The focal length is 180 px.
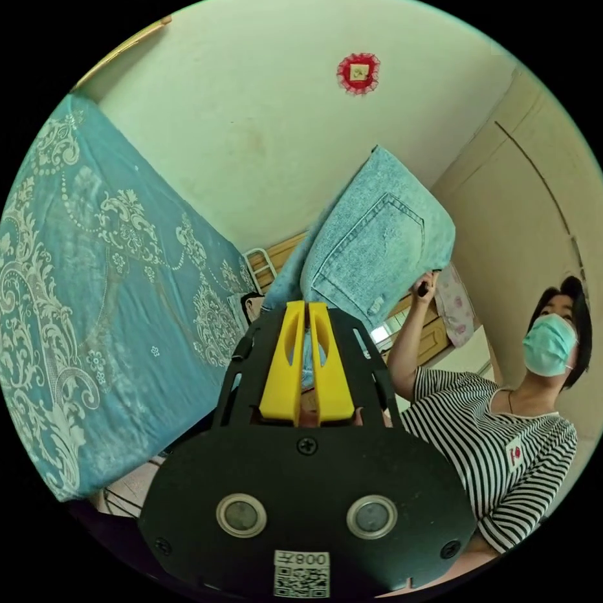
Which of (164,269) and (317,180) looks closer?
(164,269)

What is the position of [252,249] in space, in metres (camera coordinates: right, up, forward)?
(-0.508, 0.543, 1.821)

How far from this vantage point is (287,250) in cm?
188.7

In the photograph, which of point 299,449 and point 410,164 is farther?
point 410,164

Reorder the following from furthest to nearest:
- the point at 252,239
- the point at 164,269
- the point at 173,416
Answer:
the point at 252,239 > the point at 164,269 > the point at 173,416

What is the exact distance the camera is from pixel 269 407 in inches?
2.45

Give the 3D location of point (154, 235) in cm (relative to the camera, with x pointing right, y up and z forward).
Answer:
(-52.9, 24.4, 51.0)

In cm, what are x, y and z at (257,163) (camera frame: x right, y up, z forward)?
(-27.3, 84.1, 91.3)

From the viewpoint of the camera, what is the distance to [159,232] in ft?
1.777

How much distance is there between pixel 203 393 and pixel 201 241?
83.9cm

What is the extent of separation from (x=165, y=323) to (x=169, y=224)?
0.483 meters

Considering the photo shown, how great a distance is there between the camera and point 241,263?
1.626m

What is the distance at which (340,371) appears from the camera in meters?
0.075

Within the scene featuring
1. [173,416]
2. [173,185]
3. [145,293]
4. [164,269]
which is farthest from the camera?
[173,185]

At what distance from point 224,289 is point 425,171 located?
2538 mm

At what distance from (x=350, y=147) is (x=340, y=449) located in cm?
155.2

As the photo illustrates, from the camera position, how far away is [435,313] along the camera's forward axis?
1.777m

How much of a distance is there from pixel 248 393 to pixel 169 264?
683mm

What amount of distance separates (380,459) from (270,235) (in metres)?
1.890

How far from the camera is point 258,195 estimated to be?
118.7 centimetres

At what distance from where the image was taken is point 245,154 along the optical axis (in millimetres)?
817

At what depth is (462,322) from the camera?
1.642m

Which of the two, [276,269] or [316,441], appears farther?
[276,269]
